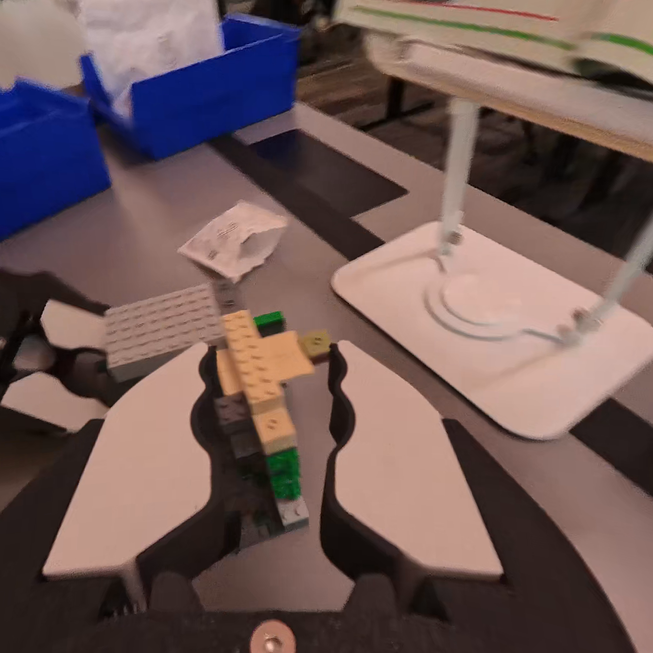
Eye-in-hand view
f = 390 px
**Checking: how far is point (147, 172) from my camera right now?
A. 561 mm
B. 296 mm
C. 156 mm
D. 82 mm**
A.

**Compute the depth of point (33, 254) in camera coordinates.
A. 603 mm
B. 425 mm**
B.

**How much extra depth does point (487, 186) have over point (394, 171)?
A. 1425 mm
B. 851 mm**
A.

